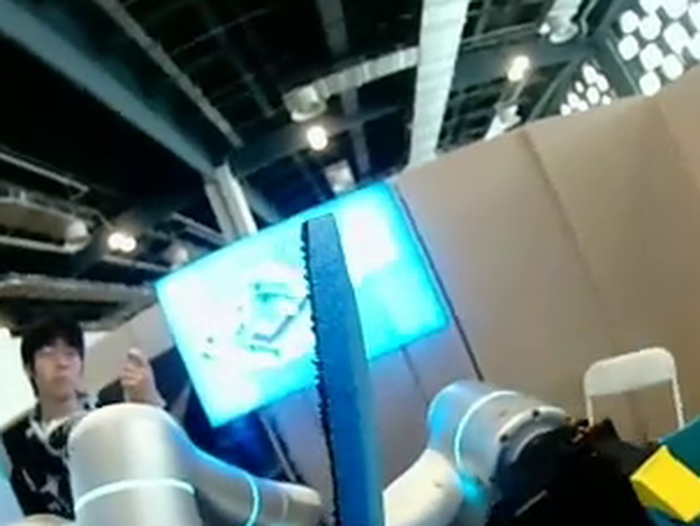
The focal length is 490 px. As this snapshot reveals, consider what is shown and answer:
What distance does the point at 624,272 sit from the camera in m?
2.004

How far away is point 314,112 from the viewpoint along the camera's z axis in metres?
5.418

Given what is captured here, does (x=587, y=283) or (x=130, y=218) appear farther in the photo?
(x=130, y=218)

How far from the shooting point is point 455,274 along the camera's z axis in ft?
6.920

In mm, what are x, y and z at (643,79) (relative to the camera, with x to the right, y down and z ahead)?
(2971, -2143, 4269)

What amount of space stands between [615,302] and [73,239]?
17.295 feet

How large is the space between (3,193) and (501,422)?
4843 millimetres

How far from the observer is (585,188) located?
6.762 ft

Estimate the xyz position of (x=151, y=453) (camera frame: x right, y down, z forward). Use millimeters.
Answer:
(-184, 163, 394)

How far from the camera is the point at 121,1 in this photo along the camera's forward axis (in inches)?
129.04

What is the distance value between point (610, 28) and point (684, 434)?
5467 millimetres

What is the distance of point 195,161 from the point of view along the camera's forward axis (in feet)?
16.535

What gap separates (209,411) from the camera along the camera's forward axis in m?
1.848

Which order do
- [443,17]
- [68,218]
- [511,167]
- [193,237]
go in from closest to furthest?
[511,167], [443,17], [68,218], [193,237]

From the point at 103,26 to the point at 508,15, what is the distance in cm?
418.3

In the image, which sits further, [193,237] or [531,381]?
[193,237]

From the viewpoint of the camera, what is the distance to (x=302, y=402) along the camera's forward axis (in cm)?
220.1

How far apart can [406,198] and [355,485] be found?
2131 millimetres

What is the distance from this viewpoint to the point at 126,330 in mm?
2507

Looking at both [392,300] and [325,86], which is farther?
[325,86]

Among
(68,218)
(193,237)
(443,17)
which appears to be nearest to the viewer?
(443,17)

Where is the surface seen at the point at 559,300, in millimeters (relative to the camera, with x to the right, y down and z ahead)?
(929, 134, 2037)

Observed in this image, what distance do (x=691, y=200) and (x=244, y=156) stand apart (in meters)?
4.803
